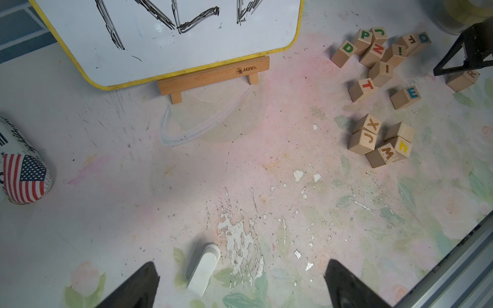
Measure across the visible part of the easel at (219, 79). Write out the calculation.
True size ~ 18.7 cm
Opposite edges: (161, 93), (268, 68)
Size in the image = sqrt((268 - 161)**2 + (93 - 68)**2) = 110 px
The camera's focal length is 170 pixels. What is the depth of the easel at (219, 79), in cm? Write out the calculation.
Distance = focal length * true size / size in the image = 170 * 18.7 / 110 = 28.9 cm
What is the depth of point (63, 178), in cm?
28.5
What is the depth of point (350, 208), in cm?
30.6
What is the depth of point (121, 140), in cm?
30.5
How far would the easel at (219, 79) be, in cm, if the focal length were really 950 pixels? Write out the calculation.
Distance = focal length * true size / size in the image = 950 * 18.7 / 110 = 161.5 cm
